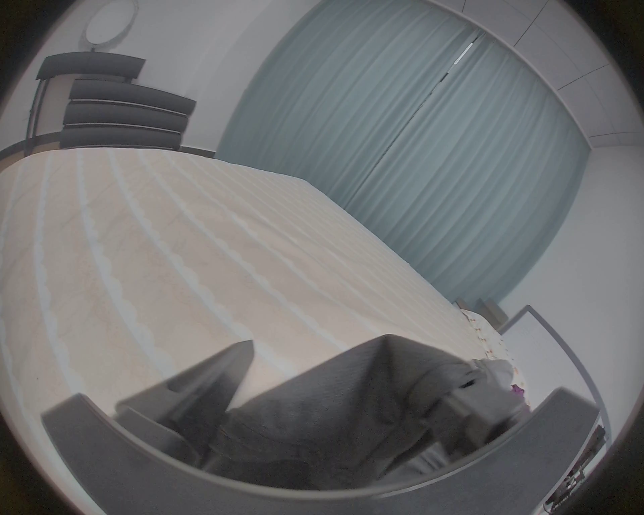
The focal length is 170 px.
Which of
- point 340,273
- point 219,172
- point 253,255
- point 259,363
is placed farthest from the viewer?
point 219,172

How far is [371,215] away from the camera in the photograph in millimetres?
1353

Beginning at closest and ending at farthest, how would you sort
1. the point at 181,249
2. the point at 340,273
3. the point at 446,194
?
the point at 181,249 < the point at 340,273 < the point at 446,194

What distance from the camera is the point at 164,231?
7.11 inches

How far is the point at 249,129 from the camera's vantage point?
1468 mm

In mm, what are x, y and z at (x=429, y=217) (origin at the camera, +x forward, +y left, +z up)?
(1208, -841, 310)

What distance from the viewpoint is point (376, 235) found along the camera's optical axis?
1.389 metres

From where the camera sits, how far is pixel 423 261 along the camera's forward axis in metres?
1.319

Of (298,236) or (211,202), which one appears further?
(298,236)

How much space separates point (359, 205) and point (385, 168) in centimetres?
36.2

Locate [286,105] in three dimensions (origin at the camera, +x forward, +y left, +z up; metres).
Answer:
(1.272, 0.318, 1.405)

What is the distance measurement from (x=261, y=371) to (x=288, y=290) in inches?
4.85

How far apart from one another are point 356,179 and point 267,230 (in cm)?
118.3

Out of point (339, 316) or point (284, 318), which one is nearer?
point (284, 318)

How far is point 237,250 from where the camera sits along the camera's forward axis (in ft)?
0.810

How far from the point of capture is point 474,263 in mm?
1171

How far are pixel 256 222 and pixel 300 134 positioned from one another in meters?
1.413

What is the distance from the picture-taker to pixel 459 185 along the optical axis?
3.450 feet

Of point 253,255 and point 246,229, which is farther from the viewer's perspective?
point 246,229

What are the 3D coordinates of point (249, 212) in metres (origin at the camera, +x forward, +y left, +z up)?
(0.354, 0.156, 0.097)

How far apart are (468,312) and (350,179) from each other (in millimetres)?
1371

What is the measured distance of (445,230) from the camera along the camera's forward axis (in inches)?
46.91

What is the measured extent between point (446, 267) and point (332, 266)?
4.427 ft
